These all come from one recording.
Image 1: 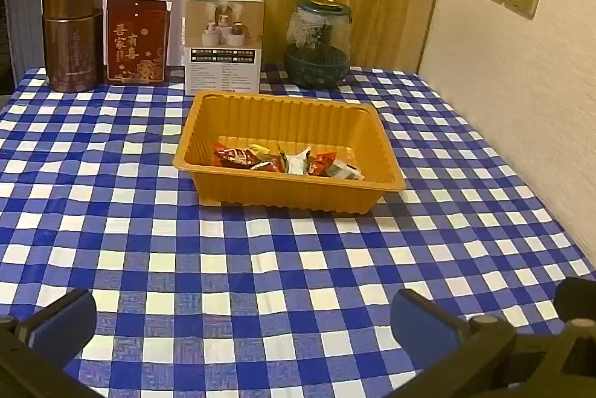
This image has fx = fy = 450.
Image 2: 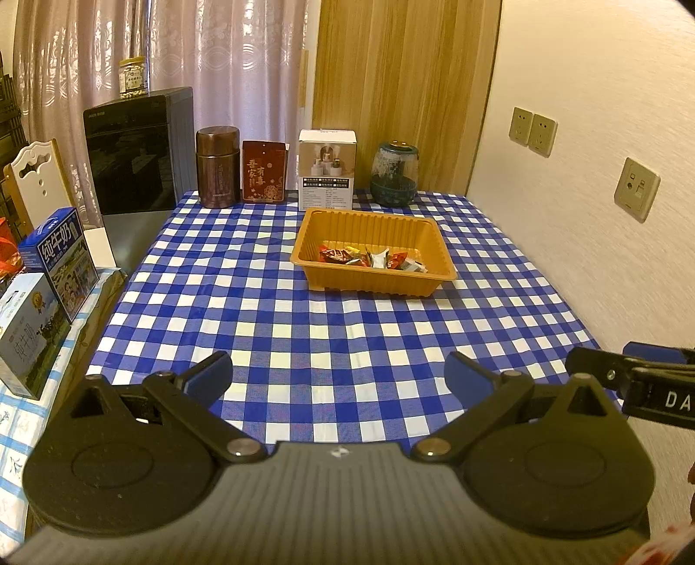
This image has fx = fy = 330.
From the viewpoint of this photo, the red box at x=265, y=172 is 0.75 m away.
